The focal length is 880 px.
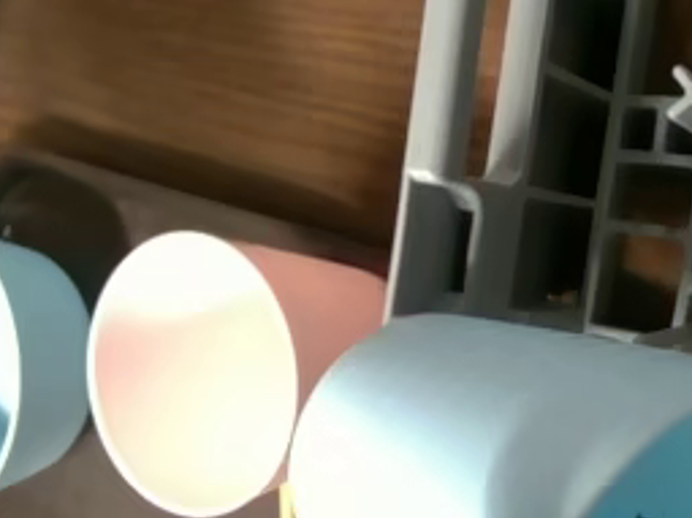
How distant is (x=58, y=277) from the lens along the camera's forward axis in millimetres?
389

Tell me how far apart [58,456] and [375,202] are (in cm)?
18.7

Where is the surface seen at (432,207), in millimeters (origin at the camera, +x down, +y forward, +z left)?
(-11, 192, -20)

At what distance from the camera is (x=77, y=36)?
0.409 m

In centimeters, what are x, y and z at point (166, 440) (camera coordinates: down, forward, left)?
(5.3, 26.6, 5.1)

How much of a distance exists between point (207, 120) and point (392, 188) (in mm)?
93

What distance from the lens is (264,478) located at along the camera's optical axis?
0.761 feet

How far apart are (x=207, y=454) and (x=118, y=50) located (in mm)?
202

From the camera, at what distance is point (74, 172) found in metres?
0.396

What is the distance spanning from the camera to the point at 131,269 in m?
0.256

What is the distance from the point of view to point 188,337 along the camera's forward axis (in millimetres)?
276

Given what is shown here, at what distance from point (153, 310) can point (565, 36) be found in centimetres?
14.0

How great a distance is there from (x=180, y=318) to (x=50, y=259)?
0.497 feet

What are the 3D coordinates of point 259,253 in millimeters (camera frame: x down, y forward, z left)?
(-1, 245, 22)

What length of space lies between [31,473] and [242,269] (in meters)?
0.199

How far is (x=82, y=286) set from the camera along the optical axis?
0.398 m

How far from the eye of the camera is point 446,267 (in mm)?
200

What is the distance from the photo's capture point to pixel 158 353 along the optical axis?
0.272 metres

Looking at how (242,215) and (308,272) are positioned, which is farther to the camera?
(242,215)
